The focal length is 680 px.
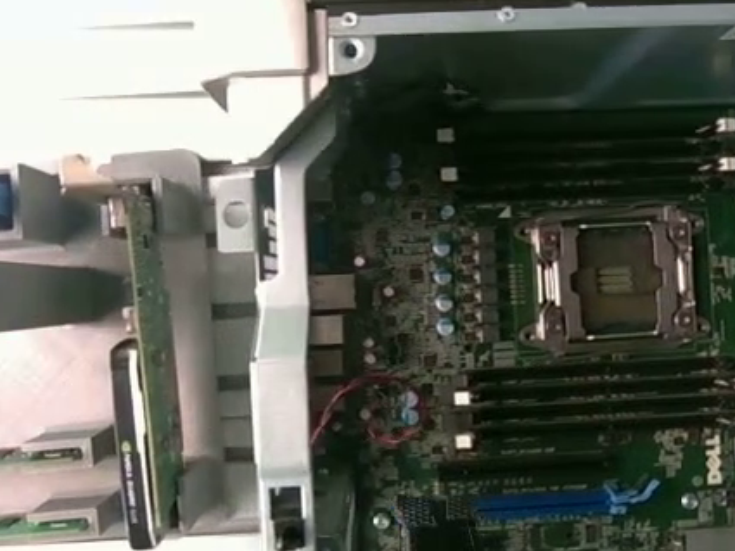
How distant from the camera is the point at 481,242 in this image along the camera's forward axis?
356 millimetres

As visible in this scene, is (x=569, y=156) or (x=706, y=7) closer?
(x=706, y=7)

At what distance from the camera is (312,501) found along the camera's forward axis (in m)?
0.212

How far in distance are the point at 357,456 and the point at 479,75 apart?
20.1 centimetres

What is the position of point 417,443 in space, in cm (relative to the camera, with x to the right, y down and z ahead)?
(2.7, 8.8, 35.9)

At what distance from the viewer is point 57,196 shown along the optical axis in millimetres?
375

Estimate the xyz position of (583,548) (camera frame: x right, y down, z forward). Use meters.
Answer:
(0.115, 0.145, 0.356)

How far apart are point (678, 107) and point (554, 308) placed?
0.127 m

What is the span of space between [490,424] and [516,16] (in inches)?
8.36

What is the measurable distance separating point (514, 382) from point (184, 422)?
178 millimetres

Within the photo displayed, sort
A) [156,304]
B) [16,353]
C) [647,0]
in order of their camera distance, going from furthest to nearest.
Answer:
[16,353]
[156,304]
[647,0]

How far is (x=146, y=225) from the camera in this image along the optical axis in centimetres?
32.3

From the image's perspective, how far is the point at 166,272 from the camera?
1.234ft

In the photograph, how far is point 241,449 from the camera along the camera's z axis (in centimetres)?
37.9

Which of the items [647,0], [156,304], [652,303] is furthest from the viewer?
[652,303]

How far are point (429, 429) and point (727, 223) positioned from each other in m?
0.195

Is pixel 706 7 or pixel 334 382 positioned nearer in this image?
pixel 706 7

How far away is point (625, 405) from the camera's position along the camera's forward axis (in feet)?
1.160

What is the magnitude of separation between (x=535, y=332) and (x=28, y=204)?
0.267 m

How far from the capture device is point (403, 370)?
35.9cm

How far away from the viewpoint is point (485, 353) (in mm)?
359

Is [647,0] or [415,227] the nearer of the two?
[647,0]

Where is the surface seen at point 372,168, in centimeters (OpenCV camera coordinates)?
(0.3, -5.7, 36.1)
